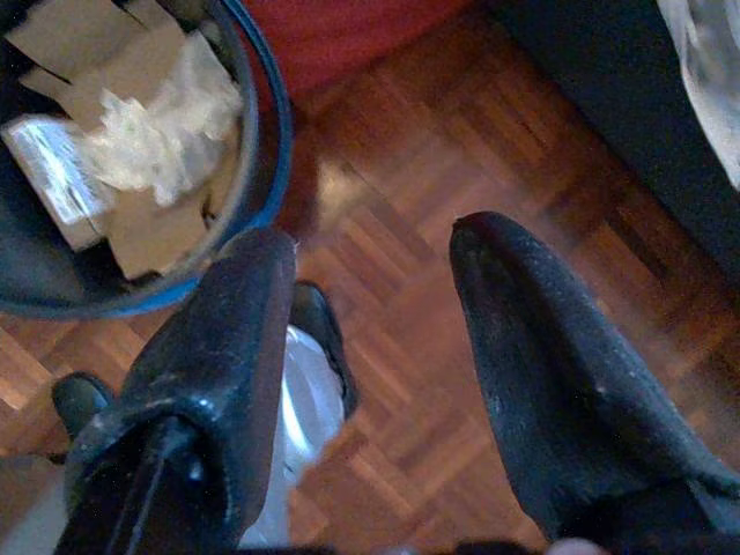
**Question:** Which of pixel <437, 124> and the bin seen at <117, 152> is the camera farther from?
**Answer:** Pixel <437, 124>.

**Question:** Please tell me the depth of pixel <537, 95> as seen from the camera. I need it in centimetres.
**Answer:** 58.9 centimetres.

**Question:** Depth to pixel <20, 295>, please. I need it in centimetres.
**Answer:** 38.5 centimetres.

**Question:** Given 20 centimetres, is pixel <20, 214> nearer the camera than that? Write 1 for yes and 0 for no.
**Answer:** 0

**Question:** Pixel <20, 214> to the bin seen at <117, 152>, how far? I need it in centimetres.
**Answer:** 10.8 centimetres.

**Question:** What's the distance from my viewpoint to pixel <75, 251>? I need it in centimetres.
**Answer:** 47.0 centimetres.

